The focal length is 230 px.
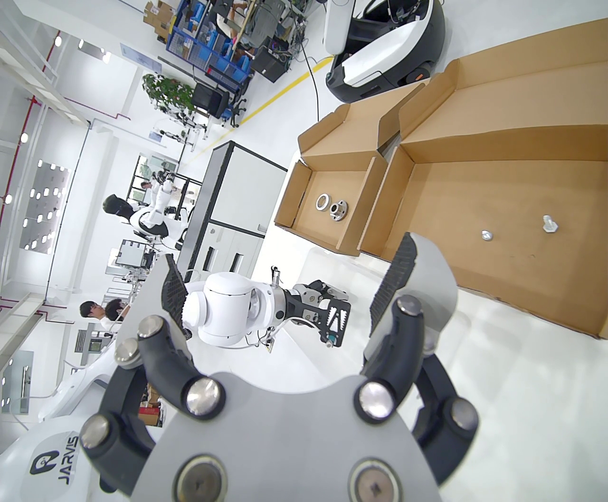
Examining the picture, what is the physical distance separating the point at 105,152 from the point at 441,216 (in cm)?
680.9

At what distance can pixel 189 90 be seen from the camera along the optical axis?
4430 millimetres

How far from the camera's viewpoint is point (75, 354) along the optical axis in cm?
487.7

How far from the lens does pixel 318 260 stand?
61.4 cm

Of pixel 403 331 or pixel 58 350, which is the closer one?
pixel 403 331

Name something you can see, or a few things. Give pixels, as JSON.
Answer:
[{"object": "bolt", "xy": [548, 223]}]

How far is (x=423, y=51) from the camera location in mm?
1146

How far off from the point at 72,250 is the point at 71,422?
653.6 cm

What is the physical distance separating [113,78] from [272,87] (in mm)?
4020

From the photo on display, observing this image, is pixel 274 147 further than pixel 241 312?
Yes

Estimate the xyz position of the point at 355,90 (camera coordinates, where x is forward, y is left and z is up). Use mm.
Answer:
(1408, -402, 988)

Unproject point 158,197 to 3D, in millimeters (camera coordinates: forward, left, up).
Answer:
(1794, 1055, 372)

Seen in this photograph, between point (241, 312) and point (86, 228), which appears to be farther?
point (86, 228)

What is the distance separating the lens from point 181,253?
1.186m

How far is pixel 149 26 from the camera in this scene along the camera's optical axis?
362.6cm

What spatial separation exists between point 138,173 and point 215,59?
3.110m

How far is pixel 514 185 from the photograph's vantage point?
1.001ft

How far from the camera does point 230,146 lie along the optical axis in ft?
3.210
